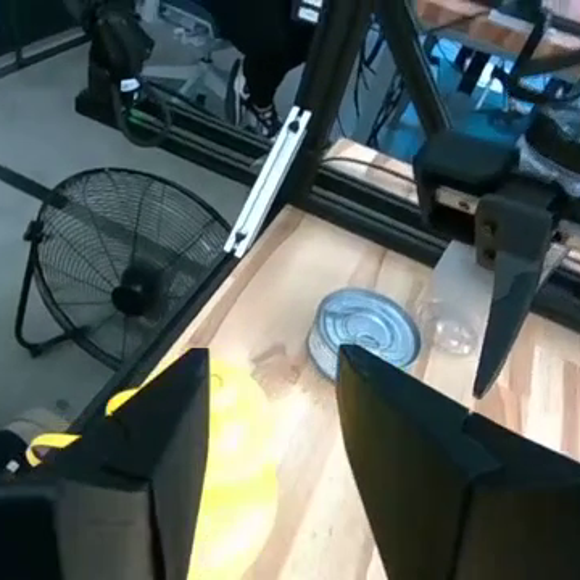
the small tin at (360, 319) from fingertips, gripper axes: 3.5 in right, 4.6 in down and 11.3 in forward
